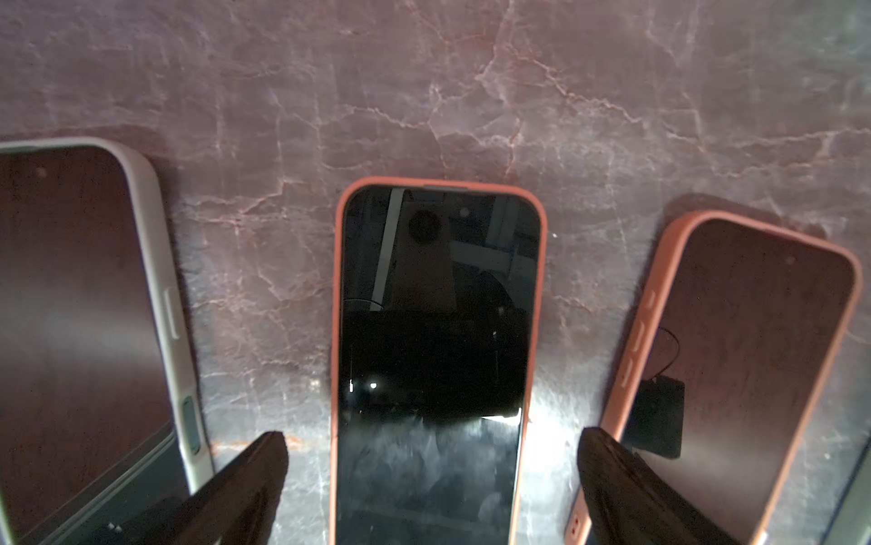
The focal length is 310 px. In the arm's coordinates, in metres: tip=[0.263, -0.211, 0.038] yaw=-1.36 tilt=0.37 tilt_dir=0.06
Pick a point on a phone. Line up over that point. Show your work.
Phone: at (440, 246)
Going straight down, the gripper lands at: (428, 401)
Offset right in the picture ≈ 0.004 m
Offset up in the picture ≈ 0.055 m
Picture right, in the arm's axes = (cos(yaw), sin(yaw)) = (cos(-1.36), sin(-1.36)) = (0.209, -0.978)
Picture up, in the arm's axes = (-sin(yaw), cos(yaw)) = (0.978, 0.209)
Move = offset right · picture right + offset up · picture up = 0.004 · (0.209, -0.978) + 0.055 · (0.978, 0.209) = (0.055, 0.008) m
Target = tip + move = (0.263, -0.211) + (0.055, 0.008) = (0.318, -0.203) m
Distance to move = √(0.055² + 0.008²) = 0.056 m
Lined up before moving (within 0.02 m)? 0.056 ≥ 0.02, so no
